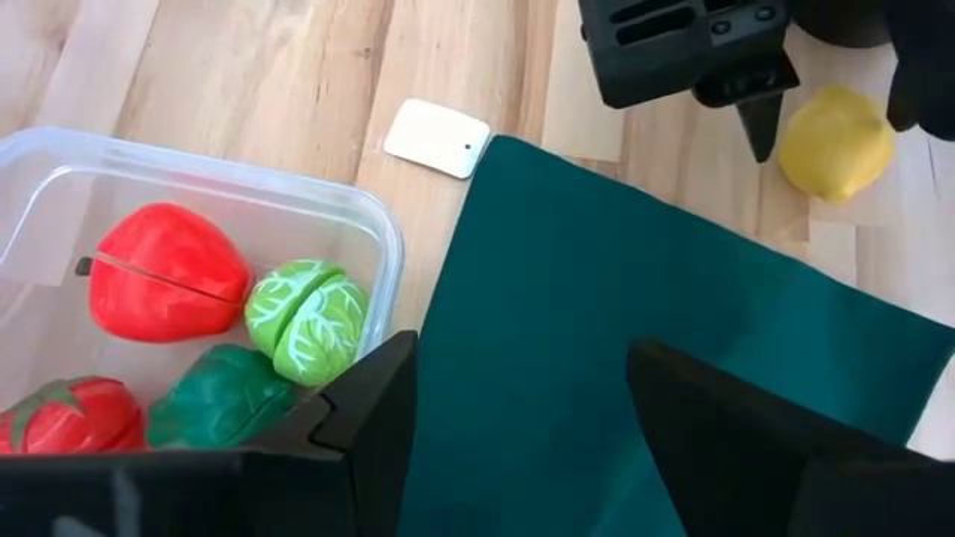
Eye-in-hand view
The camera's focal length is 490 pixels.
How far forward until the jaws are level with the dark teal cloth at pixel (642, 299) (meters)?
About 0.116 meters along the axis.
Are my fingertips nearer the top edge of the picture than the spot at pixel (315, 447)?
Yes.
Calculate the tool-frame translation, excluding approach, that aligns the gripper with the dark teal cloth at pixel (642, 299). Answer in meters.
Move the gripper 0.069 meters right and 0.037 meters down.
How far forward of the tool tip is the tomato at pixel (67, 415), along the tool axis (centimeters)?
Around 5.4 centimeters forward.
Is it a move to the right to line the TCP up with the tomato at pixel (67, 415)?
no
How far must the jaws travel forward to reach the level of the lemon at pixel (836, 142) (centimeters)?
The lemon at pixel (836, 142): 13.1 centimeters.
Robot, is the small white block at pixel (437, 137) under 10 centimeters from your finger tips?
no
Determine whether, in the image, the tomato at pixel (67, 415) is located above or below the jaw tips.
The tomato at pixel (67, 415) appears below the jaw tips in the image.
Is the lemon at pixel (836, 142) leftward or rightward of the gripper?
Right!
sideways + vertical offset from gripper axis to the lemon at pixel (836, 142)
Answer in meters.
In the gripper frame, pointing the fingers straight at the lemon at pixel (836, 142) calls for a shift of 0.154 meters right and 0.035 meters up.
